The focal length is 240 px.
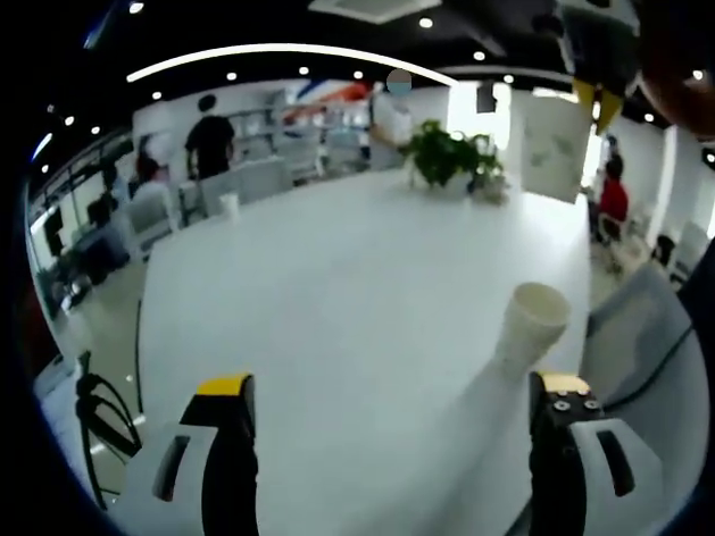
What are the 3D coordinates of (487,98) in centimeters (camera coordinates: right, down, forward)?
(111.9, -157.8, 157.0)

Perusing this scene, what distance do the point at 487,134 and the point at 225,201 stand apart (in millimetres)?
1000

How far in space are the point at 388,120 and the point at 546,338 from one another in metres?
1.637

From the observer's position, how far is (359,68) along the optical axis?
14.648ft

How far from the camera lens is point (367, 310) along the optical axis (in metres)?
0.365

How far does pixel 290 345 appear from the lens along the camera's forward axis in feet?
1.030

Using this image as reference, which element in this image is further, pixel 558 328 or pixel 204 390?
pixel 558 328

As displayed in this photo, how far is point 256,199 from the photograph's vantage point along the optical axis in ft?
3.352

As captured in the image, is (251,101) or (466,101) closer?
(251,101)

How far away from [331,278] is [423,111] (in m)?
6.413

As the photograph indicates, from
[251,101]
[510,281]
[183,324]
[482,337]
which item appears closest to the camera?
[482,337]

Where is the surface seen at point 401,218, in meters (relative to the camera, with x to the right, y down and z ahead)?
(0.127, -0.143, 0.683)

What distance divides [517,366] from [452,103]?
6.489 metres

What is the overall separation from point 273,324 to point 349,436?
20.8 centimetres

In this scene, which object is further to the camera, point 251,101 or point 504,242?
point 251,101

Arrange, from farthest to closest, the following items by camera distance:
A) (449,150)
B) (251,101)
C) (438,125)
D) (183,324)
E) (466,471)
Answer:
1. (251,101)
2. (438,125)
3. (449,150)
4. (183,324)
5. (466,471)

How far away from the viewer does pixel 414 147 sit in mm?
828

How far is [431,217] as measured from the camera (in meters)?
0.686

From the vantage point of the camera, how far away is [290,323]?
352 mm

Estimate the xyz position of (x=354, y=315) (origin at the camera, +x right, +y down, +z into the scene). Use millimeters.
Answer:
(-6, 71, 360)

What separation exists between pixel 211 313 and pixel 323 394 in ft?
0.870

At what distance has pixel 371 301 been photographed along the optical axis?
0.382m

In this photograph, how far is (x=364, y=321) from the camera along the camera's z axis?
0.346 m
